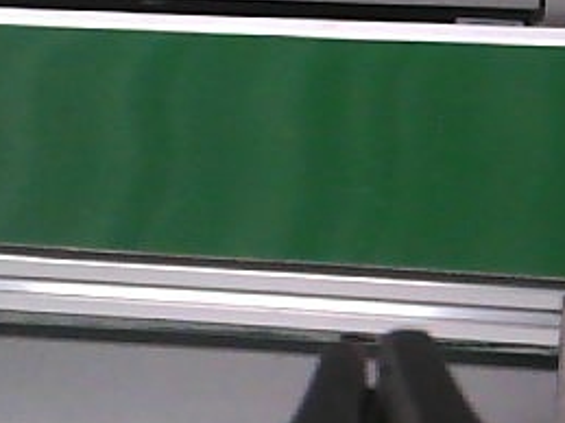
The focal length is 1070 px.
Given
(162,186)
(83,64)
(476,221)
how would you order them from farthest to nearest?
1. (83,64)
2. (162,186)
3. (476,221)

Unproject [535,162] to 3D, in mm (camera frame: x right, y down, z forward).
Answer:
(82, -16, 345)

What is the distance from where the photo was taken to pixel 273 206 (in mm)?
332

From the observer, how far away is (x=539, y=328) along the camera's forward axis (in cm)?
30.1

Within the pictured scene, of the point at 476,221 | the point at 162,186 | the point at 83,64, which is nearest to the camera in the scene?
the point at 476,221

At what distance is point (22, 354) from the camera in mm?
393

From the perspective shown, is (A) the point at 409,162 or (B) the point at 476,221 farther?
(A) the point at 409,162

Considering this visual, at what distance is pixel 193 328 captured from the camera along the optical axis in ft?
1.081

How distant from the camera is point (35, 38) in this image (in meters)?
0.441

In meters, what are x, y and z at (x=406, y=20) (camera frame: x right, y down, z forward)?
(0.072, -0.111, 0.616)

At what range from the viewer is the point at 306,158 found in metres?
0.354

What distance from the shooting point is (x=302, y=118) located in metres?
0.376

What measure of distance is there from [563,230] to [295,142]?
9.7 cm

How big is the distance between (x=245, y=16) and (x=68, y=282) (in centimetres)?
33.6

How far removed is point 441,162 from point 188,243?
0.287 feet

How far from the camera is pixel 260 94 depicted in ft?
1.288

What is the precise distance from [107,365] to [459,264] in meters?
0.142

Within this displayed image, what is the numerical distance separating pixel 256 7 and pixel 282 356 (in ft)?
0.974

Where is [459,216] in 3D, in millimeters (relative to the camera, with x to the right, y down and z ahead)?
(53, 2, 322)

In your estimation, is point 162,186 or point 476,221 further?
point 162,186

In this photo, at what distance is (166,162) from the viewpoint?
14.07 inches

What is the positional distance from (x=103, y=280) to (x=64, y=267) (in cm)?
1.2

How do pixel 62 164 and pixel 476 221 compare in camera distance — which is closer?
pixel 476 221
